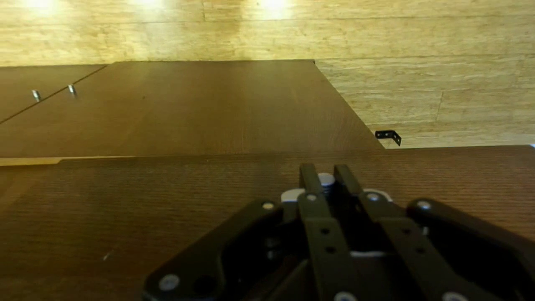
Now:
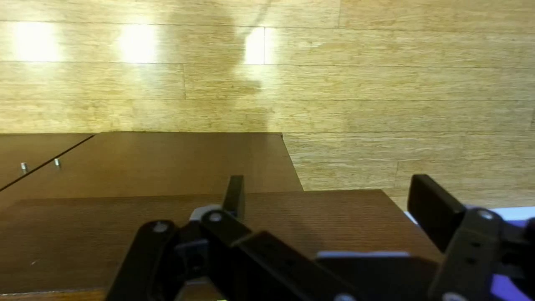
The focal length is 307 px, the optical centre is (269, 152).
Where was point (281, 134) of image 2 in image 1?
[313, 62]
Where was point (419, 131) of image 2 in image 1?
[471, 55]
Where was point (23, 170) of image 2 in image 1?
[36, 98]
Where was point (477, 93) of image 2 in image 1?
out of view
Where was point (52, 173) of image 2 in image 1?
[66, 101]
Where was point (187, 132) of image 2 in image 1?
[208, 61]
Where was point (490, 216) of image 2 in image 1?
on the gripper
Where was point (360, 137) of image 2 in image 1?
[402, 63]
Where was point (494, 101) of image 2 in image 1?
out of view
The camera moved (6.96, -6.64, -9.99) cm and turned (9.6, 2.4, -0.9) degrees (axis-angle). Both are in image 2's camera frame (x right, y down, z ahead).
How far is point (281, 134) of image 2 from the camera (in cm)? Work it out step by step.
Match in image 1: (313, 62)
Lens distortion: small
Without the rotation = (313, 62) rotated by (-9.6, -2.4, 0.9) degrees = (300, 117)
Disparity in x = 300 - 281 = 19 px
Pixels from centre = 300 - 269 = 31 px
Depth = (focal length × move right - pixels from centre × move ahead) / disparity = (307 × 6.96 - 31 × (-9.99)) / 19 = (2136.72 - (-309.69)) / 19 = 2446.41 / 19 = 128.8 cm
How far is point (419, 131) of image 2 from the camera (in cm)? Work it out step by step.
Match in image 1: (471, 55)
Lens distortion: small
Without the rotation = (471, 55) rotated by (-9.6, -2.4, 0.9) degrees = (447, 114)
Disparity in x = 447 - 419 = 28 px
Pixels from centre = 447 - 269 = 178 px
Depth = (focal length × move right - pixels from centre × move ahead) / disparity = (307 × 6.96 - 178 × (-9.99)) / 28 = (2136.72 - (-1778.22)) / 28 = 3914.94 / 28 = 139.8 cm
